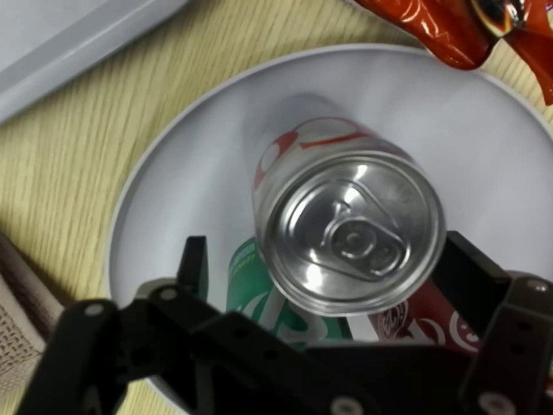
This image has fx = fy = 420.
Suppose the green can at (x=257, y=298) and the silver cola can at (x=349, y=209) trade spots. Would the green can at (x=257, y=298) then be the one farther right in the image?
[1] yes [2] no
=> [1] yes
If the photo were cut vertically halfway between the green can at (x=257, y=298) and the silver cola can at (x=349, y=209), would the silver cola can at (x=349, y=209) be on the right or left piece?
[1] right [2] left
=> [1] right
With only the camera's flash as light, would the silver cola can at (x=349, y=209) receive more flash light than the green can at (x=257, y=298)?
[1] no [2] yes
=> [2] yes
